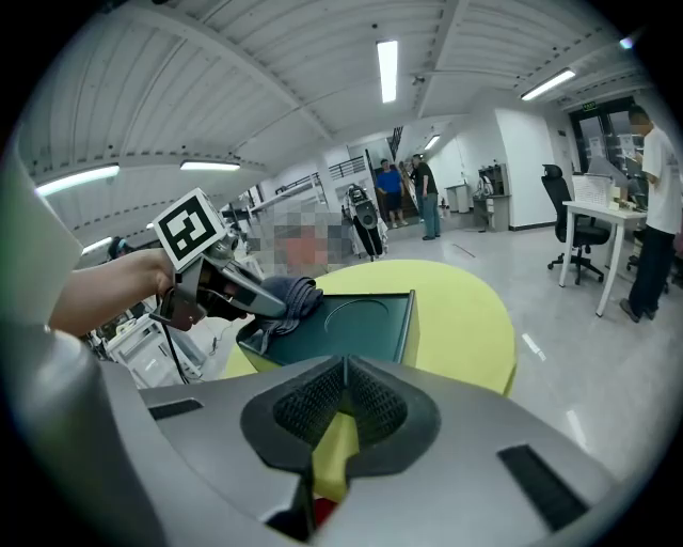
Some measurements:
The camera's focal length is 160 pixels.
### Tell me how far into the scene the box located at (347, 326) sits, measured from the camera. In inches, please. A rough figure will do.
8 inches

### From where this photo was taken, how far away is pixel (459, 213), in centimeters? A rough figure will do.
376 centimeters

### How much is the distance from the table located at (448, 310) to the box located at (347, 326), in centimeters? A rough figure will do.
20 centimeters

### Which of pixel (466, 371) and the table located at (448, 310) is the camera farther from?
the table located at (448, 310)

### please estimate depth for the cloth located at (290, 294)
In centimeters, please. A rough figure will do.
23 centimeters

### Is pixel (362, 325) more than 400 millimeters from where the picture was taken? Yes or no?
no

